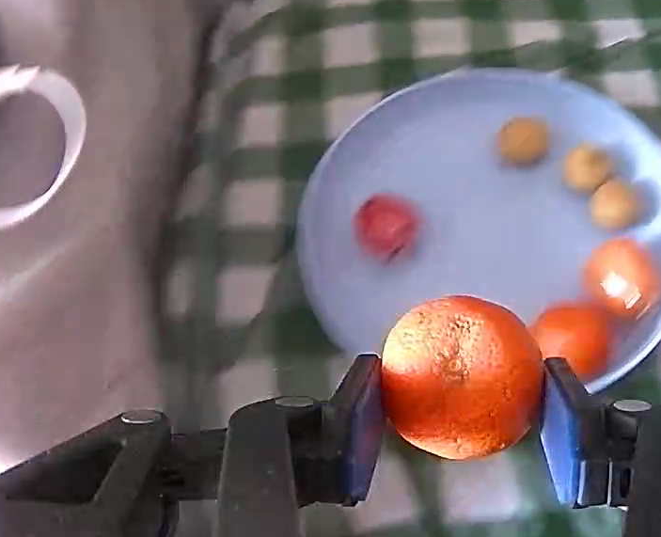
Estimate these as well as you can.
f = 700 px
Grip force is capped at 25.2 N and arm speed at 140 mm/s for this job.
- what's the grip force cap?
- The grip force cap is 25.2 N.
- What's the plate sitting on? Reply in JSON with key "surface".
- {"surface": "cloth"}
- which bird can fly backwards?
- a hummingbird
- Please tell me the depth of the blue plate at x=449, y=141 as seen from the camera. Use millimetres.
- 384 mm
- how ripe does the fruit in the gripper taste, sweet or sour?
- can't tell from a photo
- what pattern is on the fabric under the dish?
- green and white checks
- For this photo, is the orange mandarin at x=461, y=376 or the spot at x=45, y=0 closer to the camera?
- the orange mandarin
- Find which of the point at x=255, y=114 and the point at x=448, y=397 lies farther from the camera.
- the point at x=255, y=114
